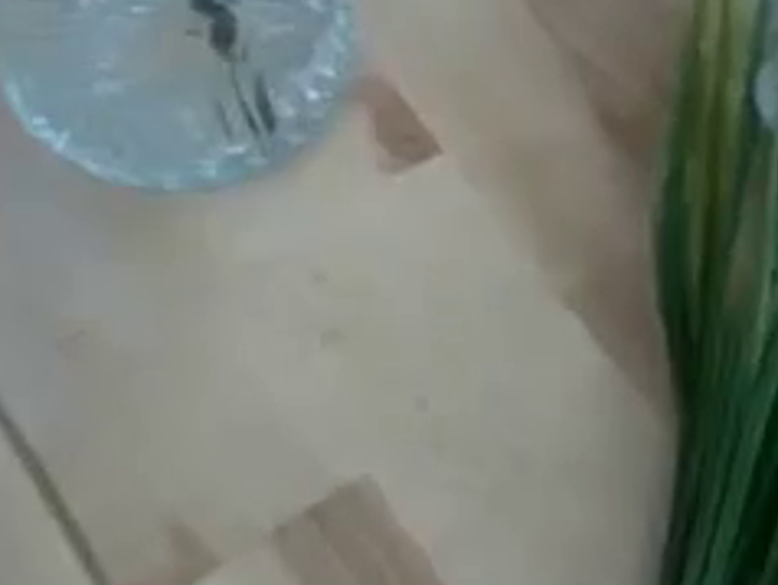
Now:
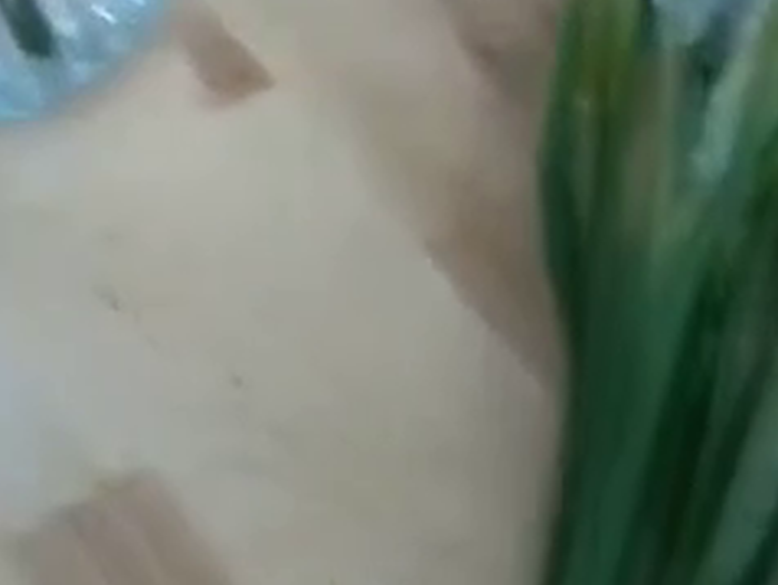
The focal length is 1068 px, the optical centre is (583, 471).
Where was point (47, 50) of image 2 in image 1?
[270, 128]
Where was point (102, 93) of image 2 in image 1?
[303, 151]
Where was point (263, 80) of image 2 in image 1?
[431, 146]
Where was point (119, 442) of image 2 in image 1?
[343, 458]
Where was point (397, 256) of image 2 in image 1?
[544, 308]
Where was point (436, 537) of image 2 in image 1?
[579, 540]
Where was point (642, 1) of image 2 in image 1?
[746, 102]
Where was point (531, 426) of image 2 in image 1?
[649, 454]
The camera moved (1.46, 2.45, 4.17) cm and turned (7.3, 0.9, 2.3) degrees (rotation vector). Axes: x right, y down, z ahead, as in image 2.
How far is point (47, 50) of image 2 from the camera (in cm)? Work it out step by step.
Same point in image 1: (270, 128)
Lens distortion: small
Without the rotation = (270, 128) rotated by (-7.3, -0.9, -2.3) degrees = (251, 284)
Parallax in y = 284 - 50 = 234 px
Pixels from centre = 284 - 471 = -187 px
Depth = (focal length * move down - pixels from centre * move ahead) / parallax = (1068 * 2.45 - (-187) * 4.17) / 234 = (2616.6 - (-779.79)) / 234 = 3396.39 / 234 = 14.5 cm
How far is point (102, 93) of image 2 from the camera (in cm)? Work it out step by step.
Same point in image 1: (303, 151)
Lens distortion: small
Without the rotation = (303, 151) rotated by (-7.3, -0.9, -2.3) degrees = (284, 305)
Parallax in y = 305 - 93 = 212 px
Pixels from centre = 305 - 471 = -166 px
Depth = (focal length * move down - pixels from centre * move ahead) / parallax = (1068 * 2.45 - (-166) * 4.17) / 212 = (2616.6 - (-692.22)) / 212 = 3308.82 / 212 = 15.6 cm
